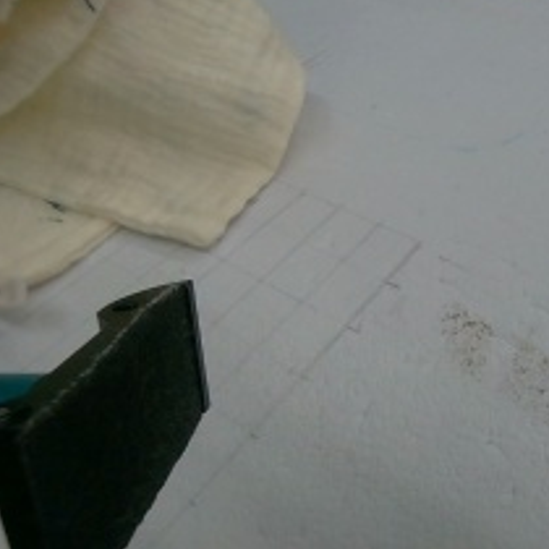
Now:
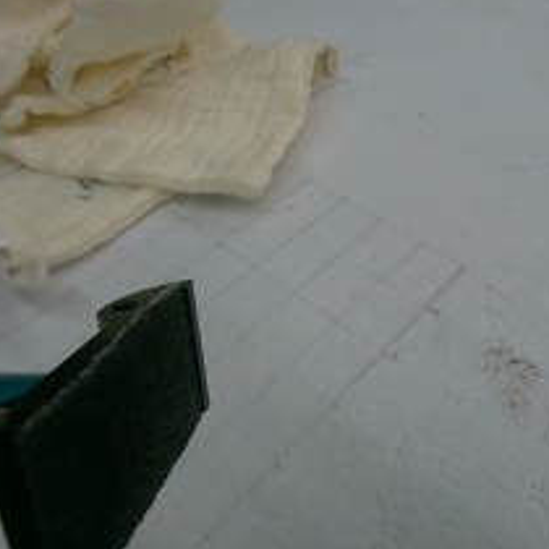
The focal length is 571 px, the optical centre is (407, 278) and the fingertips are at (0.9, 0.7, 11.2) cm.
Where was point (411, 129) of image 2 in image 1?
[367, 121]
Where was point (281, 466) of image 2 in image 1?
[256, 435]
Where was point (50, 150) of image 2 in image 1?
[10, 163]
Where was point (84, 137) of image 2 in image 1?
[44, 149]
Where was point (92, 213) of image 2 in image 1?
[66, 232]
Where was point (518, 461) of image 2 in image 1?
[477, 411]
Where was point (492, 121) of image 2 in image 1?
[443, 107]
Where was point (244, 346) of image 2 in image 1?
[217, 331]
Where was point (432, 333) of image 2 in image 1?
[392, 305]
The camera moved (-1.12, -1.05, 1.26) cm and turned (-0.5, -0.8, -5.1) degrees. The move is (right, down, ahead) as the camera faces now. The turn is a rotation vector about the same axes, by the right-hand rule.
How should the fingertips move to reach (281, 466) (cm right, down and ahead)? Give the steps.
Same point in image 1: (256, 435)
Lens distortion: small
Corrected for the turn = (256, 435) rotated by (0.5, 0.8, 5.1) degrees = (252, 415)
Disparity in y = 415 - 466 = -51 px
Pixels from centre = 415 - 278 = 137 px
Depth = (focal length · move down - pixels from centre · move ahead) / disparity = (571 · (-1.05) - 137 · 1.26) / (-51) = (-599.55 - 172.62) / (-51) = -772.17 / (-51) = 15.1 cm
Right of the camera = (x - centre x) · depth / focal length = (281 - 407) · 15.1 / 571 = -3.3 cm
Down from the camera = (y - centre y) · depth / focal length = (466 - 278) · 15.1 / 571 = 5.0 cm
Offset = (right, down, depth) - fingertips = (-3.3, 5.0, 15.1) - (0.9, 0.7, 11.2) = (-4.2, 4.3, 3.9) cm
Is that point where the fingertips would close? no
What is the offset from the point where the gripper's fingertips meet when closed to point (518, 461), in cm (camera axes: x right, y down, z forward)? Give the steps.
Same point in image 1: (477, 411)
Lens distortion: small
Corrected for the turn = (477, 411) rotated by (0.5, 0.8, 5.1) degrees = (473, 412)
Disparity in y = 412 - 461 = -49 px
Pixels from centre = 412 - 278 = 134 px
Depth = (focal length · move down - pixels from centre · move ahead) / disparity = (571 · (-1.05) - 134 · 1.26) / (-49) = (-599.55 - 168.84) / (-49) = -768.39 / (-49) = 15.7 cm
Right of the camera = (x - centre x) · depth / focal length = (518 - 407) · 15.7 / 571 = 3.1 cm
Down from the camera = (y - centre y) · depth / focal length = (461 - 278) · 15.7 / 571 = 5.0 cm
Offset = (right, down, depth) - fingertips = (3.1, 5.0, 15.7) - (0.9, 0.7, 11.2) = (2.2, 4.3, 4.5) cm
Is that point where the fingertips would close? no
